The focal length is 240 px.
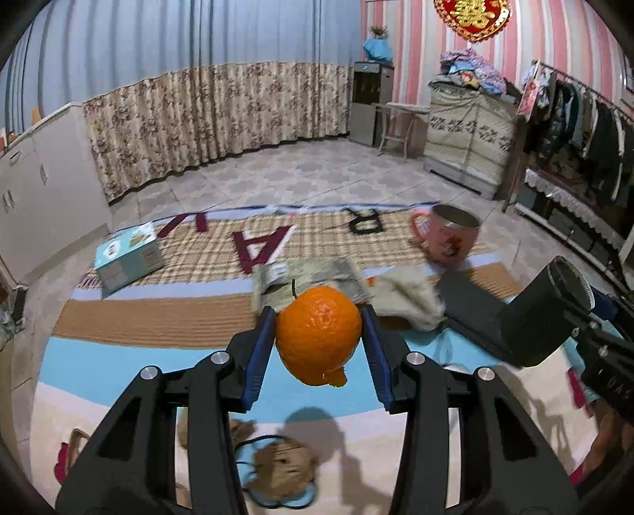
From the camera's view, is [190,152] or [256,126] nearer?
[190,152]

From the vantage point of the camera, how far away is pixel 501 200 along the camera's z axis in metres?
1.714

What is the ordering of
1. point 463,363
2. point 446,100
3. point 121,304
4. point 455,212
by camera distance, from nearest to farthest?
point 463,363, point 121,304, point 455,212, point 446,100

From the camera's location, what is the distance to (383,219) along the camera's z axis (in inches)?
16.07

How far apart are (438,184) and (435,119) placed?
601mm

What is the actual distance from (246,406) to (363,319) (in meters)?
0.067

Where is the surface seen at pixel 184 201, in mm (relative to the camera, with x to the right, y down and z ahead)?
(-923, -355, 1504)

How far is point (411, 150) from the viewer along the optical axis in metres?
2.364

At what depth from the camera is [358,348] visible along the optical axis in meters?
0.225

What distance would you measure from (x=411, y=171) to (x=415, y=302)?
2.077 meters

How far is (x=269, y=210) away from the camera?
0.422m

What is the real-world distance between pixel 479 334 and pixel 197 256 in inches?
14.86

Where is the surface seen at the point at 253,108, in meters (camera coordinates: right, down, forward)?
(-0.618, -1.406, 2.056)

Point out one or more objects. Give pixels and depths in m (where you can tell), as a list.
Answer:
- orange (318, 335): 0.099 m
- bowl (309, 281)
- beige cloth (408, 297): 0.242 m
- pink mug (450, 240): 0.288 m
- teal box (127, 264): 0.264 m

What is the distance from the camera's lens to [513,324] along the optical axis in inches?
8.46

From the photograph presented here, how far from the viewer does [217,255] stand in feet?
1.087

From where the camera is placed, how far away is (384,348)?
0.082 m
